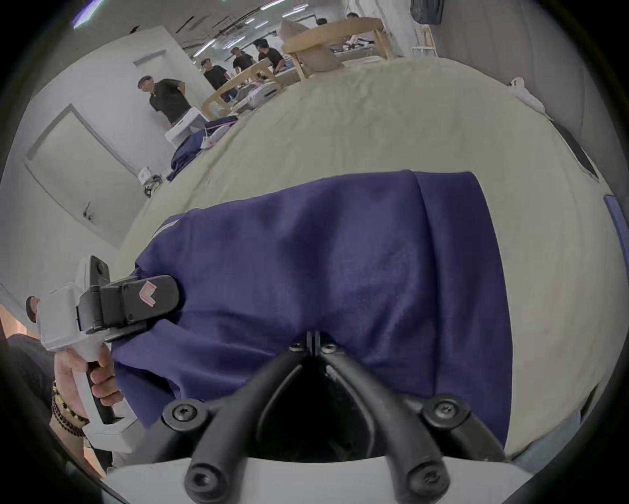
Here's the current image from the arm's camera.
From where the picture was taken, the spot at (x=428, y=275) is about 97 mm away.
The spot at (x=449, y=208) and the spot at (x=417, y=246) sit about 41 mm from each other.
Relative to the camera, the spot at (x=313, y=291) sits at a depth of 114 mm.
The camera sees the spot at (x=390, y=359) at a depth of 92 mm.
